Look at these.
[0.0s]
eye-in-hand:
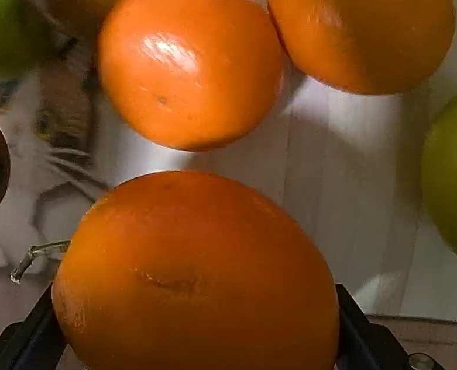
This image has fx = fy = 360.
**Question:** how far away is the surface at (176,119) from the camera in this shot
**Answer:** 4.1 in.

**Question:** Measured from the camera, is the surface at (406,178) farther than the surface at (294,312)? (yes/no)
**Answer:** Yes.

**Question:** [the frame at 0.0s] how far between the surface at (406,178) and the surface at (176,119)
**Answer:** 3.3 in.

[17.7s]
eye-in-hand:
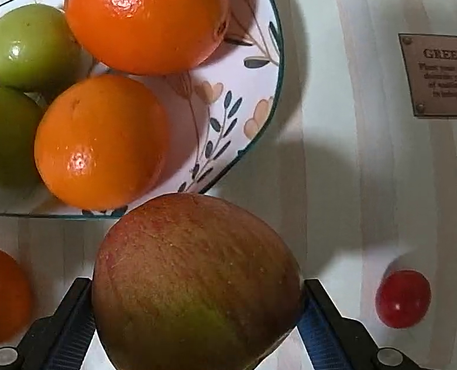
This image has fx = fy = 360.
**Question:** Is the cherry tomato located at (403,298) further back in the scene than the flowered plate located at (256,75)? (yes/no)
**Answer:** No.

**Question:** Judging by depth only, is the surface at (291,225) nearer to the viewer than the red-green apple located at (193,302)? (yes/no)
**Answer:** No.

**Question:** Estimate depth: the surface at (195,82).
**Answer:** 7.2 in.

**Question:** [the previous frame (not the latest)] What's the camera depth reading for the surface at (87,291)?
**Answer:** 2.9 in.

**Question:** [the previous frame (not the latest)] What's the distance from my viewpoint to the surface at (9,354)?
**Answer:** 2.5 in.

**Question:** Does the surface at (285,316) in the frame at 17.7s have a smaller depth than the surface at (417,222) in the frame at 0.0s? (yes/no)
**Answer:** Yes.

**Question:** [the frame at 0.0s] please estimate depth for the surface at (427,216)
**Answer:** 4.8 in.

